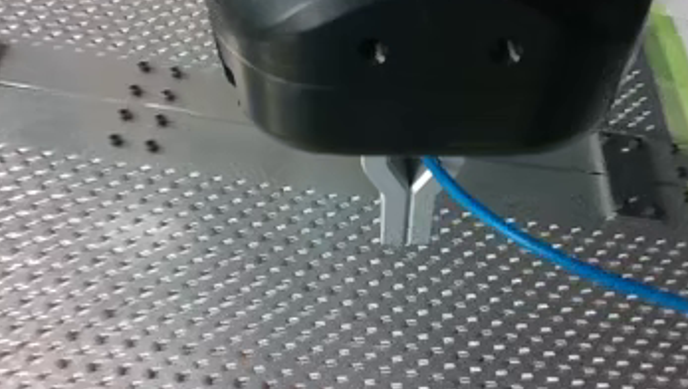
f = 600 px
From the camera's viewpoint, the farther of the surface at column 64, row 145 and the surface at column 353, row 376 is the surface at column 64, row 145.
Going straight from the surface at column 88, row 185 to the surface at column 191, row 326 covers 0.15 m.
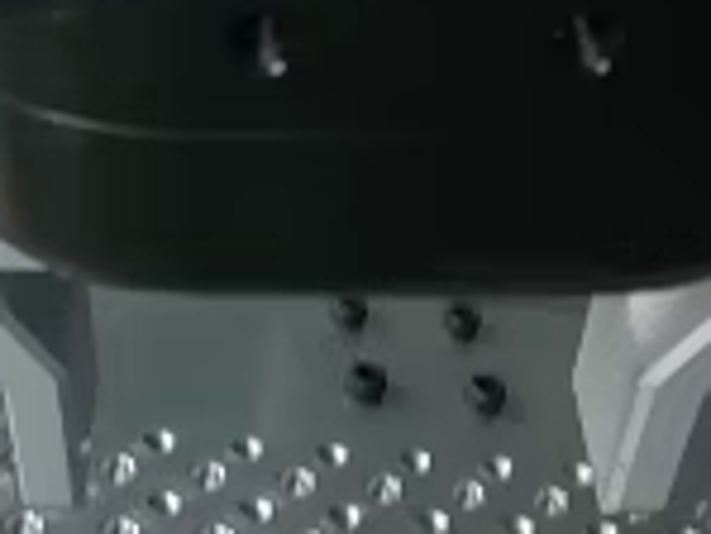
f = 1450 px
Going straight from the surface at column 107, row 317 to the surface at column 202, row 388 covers 0.03 m.
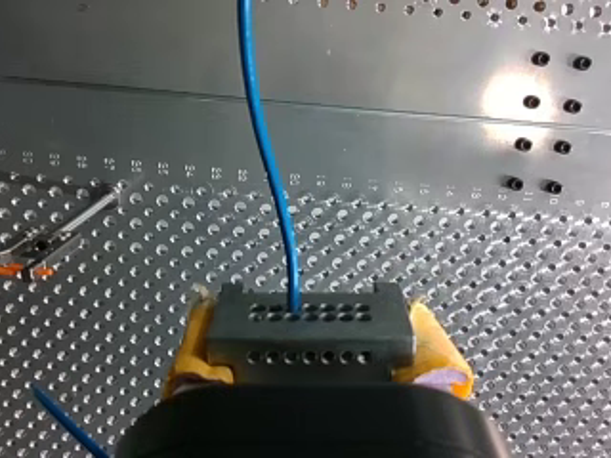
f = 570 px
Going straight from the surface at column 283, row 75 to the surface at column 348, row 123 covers 0.06 m.
